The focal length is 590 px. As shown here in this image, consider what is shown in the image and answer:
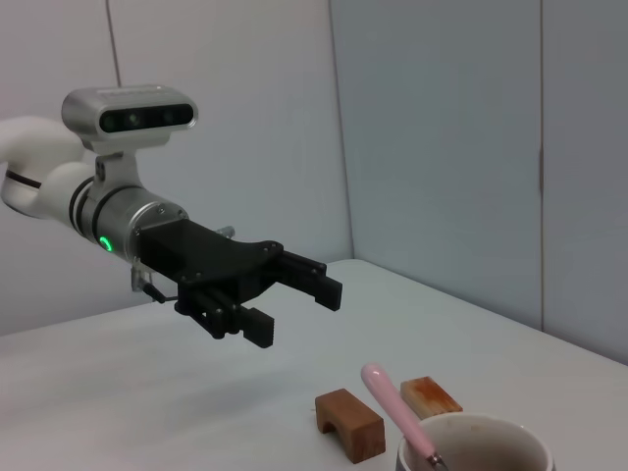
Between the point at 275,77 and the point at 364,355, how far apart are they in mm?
473

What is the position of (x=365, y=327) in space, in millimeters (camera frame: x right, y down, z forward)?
(54, 110, 719)

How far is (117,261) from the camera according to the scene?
86.3 centimetres

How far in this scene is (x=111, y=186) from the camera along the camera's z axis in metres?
0.48

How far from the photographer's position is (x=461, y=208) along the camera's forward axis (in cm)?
74.4

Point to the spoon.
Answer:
[392, 404]

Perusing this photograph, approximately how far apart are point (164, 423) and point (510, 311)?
0.41 m

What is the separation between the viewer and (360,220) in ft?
3.20

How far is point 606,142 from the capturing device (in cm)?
54.4

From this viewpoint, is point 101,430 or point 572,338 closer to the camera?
point 101,430

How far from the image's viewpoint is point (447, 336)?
677 mm

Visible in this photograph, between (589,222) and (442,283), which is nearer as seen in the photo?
(589,222)

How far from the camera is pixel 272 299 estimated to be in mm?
846

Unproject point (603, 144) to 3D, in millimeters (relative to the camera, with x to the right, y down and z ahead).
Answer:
(258, -84, 547)

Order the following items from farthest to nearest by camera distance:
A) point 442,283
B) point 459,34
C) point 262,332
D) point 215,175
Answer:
point 215,175, point 442,283, point 459,34, point 262,332

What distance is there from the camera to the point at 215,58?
2.844 ft

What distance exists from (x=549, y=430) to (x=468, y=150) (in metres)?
0.34

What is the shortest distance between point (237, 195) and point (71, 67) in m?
0.29
